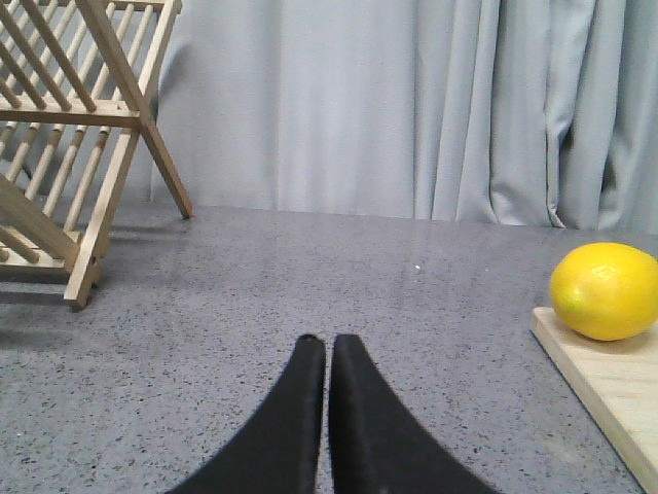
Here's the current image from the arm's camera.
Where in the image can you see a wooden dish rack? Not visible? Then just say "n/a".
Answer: x=72, y=143
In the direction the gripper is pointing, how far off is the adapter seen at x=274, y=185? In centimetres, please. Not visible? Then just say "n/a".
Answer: n/a
